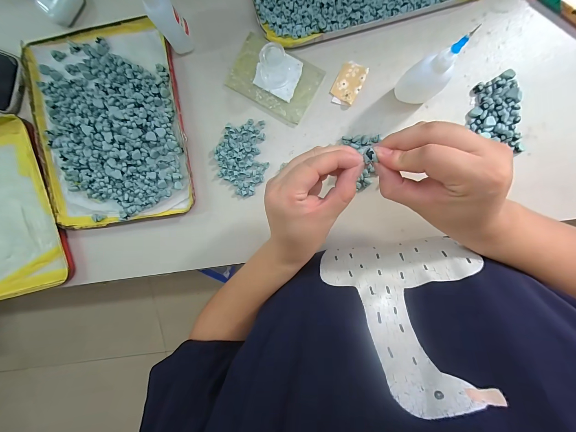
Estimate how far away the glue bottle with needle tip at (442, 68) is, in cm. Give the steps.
Edges: (397, 81), (480, 26)
True size ≈ 9.9 cm
Size in pixels = √((480 - 397)² + (81 - 26)²) = 100 px
Focal length ≈ 240 px
Distance from the camera = focal length · true size / size in pixels = 240 · 9.9 / 100 = 23.8 cm
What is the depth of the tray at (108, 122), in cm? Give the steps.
Edges: (91, 27), (126, 220)
True size ≈ 25.6 cm
Size in pixels = √((126 - 91)² + (220 - 27)²) = 196 px
Distance from the camera = focal length · true size / size in pixels = 240 · 25.6 / 196 = 31.3 cm
